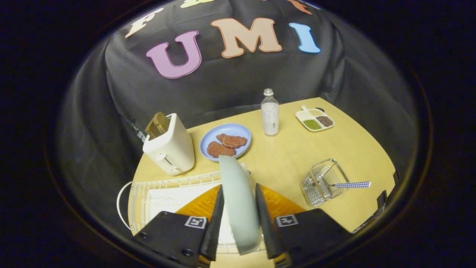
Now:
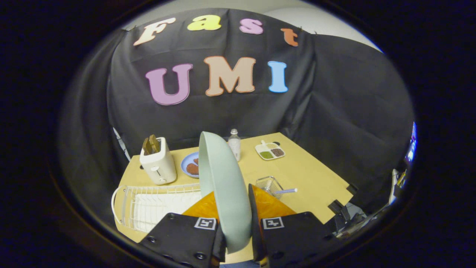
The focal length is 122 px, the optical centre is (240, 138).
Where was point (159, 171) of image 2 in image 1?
[168, 159]
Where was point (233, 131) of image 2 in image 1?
[267, 92]
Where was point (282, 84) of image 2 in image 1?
[312, 45]
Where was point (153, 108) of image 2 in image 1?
[162, 84]
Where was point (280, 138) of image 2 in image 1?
[323, 104]
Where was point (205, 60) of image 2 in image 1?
[212, 23]
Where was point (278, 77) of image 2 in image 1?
[306, 38]
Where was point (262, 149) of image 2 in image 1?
[305, 117]
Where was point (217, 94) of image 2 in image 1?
[237, 55]
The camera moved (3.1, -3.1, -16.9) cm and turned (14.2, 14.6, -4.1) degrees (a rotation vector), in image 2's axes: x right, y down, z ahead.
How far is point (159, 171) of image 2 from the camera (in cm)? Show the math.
Same point in image 1: (168, 159)
Lens distortion: too large to triangulate
Estimated depth ≈ 39.9 cm
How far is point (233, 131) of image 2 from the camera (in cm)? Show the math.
Same point in image 1: (267, 92)
Lens distortion: too large to triangulate
Estimated depth ≈ 57.1 cm
